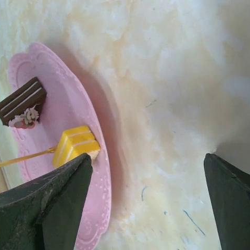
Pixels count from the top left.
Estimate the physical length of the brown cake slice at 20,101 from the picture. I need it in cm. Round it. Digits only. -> 7
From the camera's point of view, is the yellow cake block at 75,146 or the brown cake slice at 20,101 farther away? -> brown cake slice
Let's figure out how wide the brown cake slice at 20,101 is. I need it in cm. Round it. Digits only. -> 5
